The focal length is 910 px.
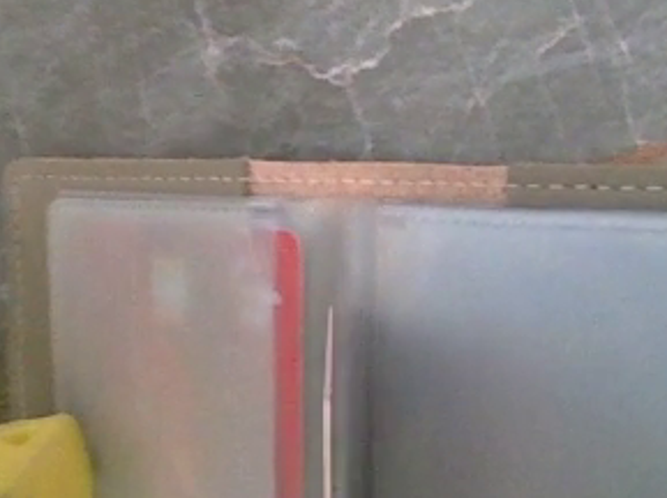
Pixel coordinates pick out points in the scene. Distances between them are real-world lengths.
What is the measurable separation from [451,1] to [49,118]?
3.39 inches

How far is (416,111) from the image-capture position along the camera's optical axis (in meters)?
0.132

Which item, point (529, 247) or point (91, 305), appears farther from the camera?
point (91, 305)

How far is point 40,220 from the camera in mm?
177

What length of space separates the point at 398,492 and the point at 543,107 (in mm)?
60

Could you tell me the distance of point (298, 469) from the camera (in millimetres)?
144

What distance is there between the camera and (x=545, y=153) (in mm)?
122

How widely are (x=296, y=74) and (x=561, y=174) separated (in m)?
0.046

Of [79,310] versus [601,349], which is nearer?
[601,349]

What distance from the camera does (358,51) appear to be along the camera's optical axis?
13.7 centimetres

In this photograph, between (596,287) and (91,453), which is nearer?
(596,287)

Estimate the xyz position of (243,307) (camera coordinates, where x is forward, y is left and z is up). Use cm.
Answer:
(14.7, 1.5, -0.9)

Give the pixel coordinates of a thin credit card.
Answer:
(328, 420)

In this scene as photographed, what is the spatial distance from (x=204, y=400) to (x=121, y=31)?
6.8cm

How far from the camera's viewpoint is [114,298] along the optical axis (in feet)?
0.539

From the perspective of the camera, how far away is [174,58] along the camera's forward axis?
6.14 inches

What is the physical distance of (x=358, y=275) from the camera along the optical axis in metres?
0.136

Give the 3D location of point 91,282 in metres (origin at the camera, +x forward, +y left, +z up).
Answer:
(0.168, 0.045, -0.006)
